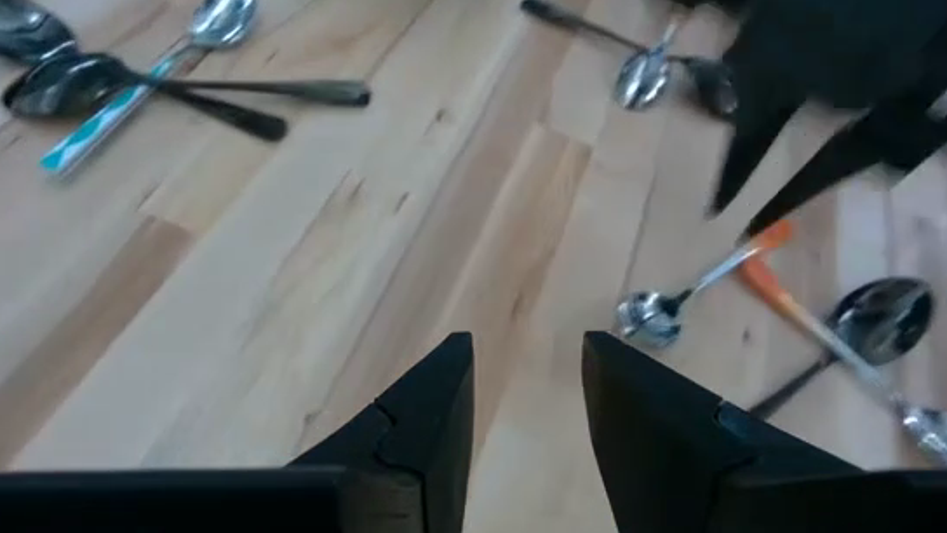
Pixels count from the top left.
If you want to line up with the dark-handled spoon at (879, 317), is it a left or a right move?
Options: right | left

right

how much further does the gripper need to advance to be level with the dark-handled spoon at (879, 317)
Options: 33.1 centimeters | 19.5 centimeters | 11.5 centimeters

19.5 centimeters

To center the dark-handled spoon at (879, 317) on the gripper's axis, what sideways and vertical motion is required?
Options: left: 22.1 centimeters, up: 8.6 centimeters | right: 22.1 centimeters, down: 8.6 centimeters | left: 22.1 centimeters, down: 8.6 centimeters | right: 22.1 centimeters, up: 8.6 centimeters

right: 22.1 centimeters, down: 8.6 centimeters

